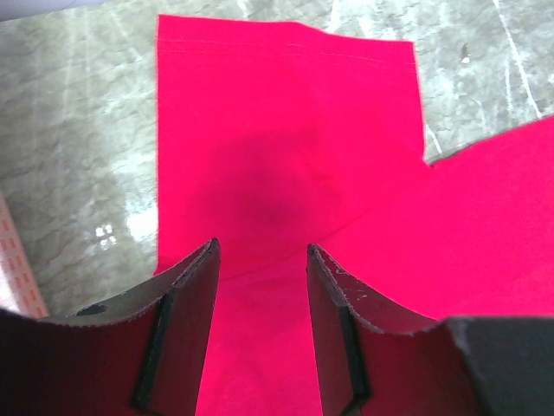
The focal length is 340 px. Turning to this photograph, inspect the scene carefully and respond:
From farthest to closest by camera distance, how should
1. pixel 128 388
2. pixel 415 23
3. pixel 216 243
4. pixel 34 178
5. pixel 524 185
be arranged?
1. pixel 524 185
2. pixel 415 23
3. pixel 34 178
4. pixel 216 243
5. pixel 128 388

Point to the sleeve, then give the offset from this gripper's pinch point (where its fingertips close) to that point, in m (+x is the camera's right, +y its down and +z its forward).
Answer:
[286,130], offset (0.013, -0.073, 0.088)

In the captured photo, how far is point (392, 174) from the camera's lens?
0.836ft

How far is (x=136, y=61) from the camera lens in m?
0.217

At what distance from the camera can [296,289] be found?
24.4 centimetres

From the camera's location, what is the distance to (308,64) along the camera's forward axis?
238 millimetres

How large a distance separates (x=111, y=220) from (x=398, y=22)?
0.819 ft

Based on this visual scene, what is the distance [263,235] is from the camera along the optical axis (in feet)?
0.783

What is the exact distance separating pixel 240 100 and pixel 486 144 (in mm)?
199

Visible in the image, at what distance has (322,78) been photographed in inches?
9.46

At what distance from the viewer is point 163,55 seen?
0.722ft

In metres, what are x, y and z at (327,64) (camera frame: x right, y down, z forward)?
(0.037, -0.104, 0.241)

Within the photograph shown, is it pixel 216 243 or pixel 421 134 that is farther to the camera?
pixel 421 134

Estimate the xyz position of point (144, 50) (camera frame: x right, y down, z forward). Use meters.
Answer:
(-0.085, -0.103, 0.218)

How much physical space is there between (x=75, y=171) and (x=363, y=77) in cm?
20.8

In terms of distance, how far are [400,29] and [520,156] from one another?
143 millimetres

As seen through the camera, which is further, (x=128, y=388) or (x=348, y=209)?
(x=348, y=209)

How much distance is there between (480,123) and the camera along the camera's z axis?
26.9cm
